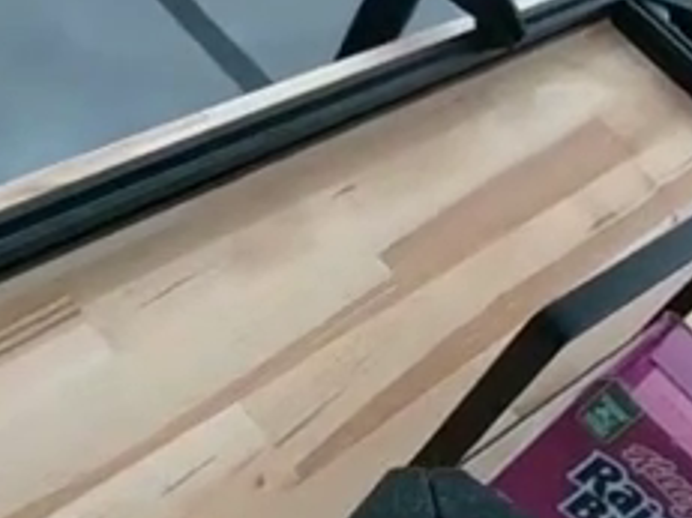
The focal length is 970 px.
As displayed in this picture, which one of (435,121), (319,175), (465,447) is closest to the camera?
(465,447)

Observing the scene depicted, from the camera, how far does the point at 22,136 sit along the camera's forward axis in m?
1.666

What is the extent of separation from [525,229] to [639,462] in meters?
0.297

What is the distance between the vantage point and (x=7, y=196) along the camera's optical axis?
41.9cm

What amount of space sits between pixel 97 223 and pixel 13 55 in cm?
147.6

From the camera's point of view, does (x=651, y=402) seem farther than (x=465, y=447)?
No

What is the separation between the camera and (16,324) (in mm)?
396

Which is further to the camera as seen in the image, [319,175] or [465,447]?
[319,175]

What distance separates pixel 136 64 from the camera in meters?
1.882

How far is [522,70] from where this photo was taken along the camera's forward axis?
2.114 ft

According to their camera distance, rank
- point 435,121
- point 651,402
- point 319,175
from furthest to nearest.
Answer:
1. point 435,121
2. point 319,175
3. point 651,402

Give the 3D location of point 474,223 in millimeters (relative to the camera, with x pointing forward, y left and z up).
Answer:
(535, -70, 19)

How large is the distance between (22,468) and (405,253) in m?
0.223

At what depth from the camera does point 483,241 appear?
0.528 m

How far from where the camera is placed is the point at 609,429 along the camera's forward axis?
0.261 m

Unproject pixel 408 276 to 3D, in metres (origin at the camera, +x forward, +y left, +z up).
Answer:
(0.492, -0.032, -0.010)

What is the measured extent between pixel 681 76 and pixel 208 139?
0.388m

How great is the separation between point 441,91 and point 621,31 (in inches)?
7.85

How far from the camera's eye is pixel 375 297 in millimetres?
475

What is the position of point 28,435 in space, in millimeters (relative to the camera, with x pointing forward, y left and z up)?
(368, 122, -68)

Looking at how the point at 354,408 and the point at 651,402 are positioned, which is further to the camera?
the point at 354,408

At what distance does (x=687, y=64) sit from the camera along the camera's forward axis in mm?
704

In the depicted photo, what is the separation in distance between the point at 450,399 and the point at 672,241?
19.1 centimetres
